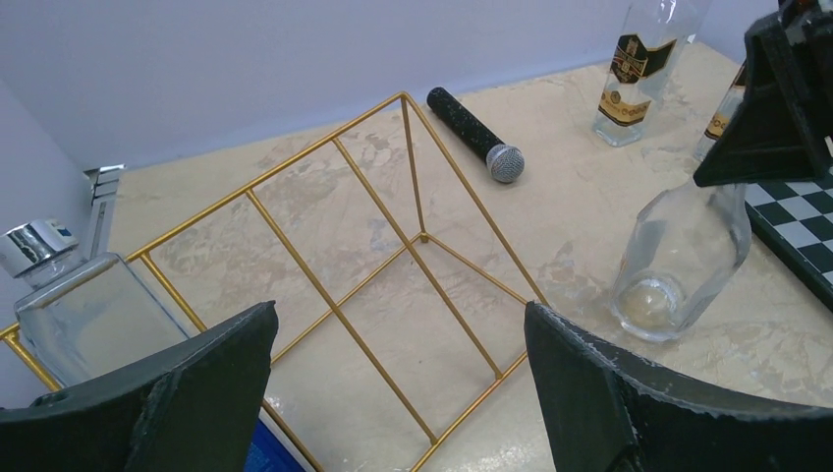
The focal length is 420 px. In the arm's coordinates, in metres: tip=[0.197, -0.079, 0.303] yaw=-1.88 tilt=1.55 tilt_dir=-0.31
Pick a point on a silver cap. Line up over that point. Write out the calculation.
Silver cap: pixel (41, 238)
Where the gripper would land: below the picture
Offset right in the picture ≈ -0.204 m
Offset up in the picture ≈ 0.072 m
Picture right, in the arm's axes = (cos(yaw), sin(yaw)) = (cos(-1.88), sin(-1.88)) = (-0.304, -0.953)
Picture up, in the arm's axes = (-sin(yaw), cos(yaw)) = (0.953, -0.304)
Move = offset right × picture right + offset up × picture up = -0.204 × (-0.304, -0.953) + 0.072 × (0.953, -0.304) = (0.131, 0.173) m
New position = tip + move = (0.197, -0.079) + (0.131, 0.173) = (0.328, 0.094) m
Length of the move = √(0.131² + 0.173²) = 0.217 m
Lined up already (within 0.02 m)? 0.217 ≥ 0.02, so no
